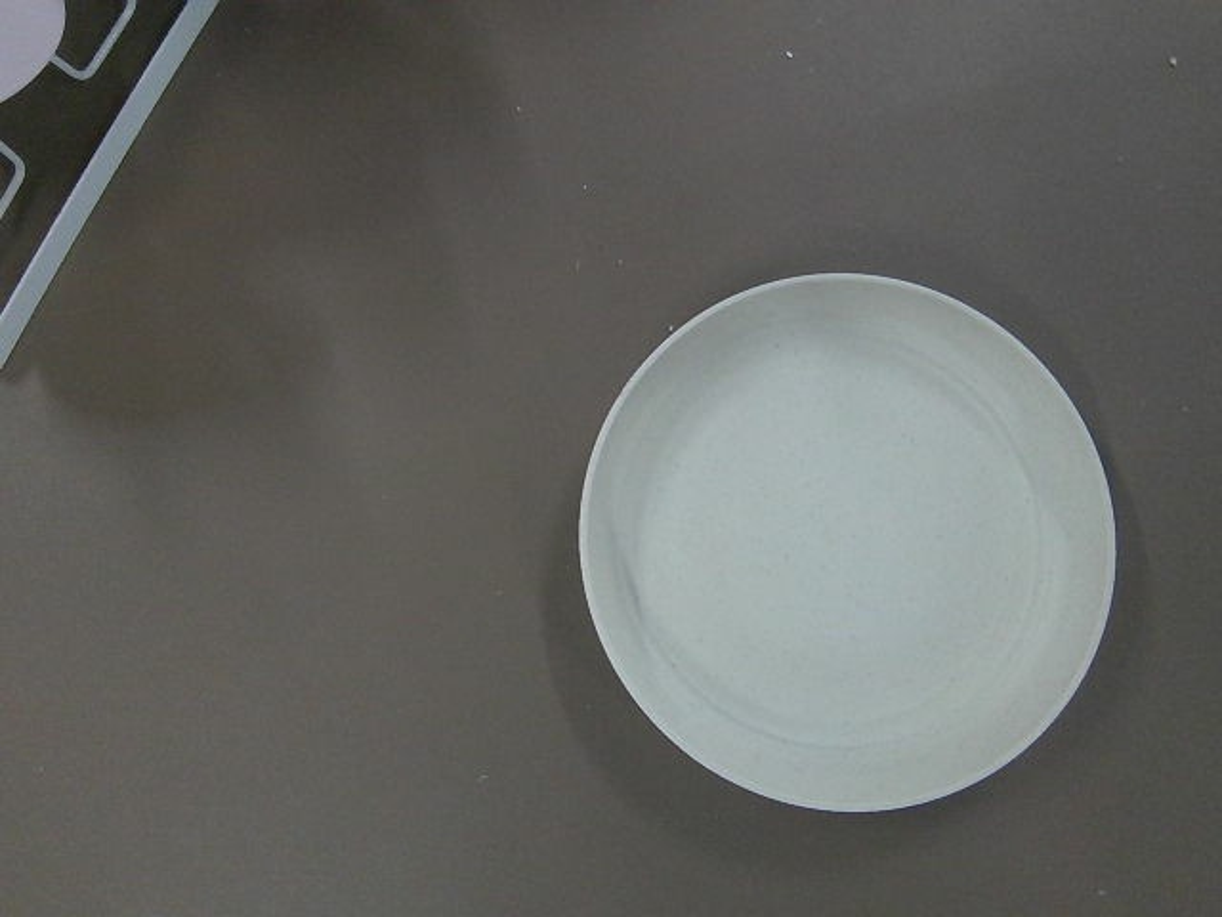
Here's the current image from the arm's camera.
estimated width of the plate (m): 0.21
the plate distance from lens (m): 0.36
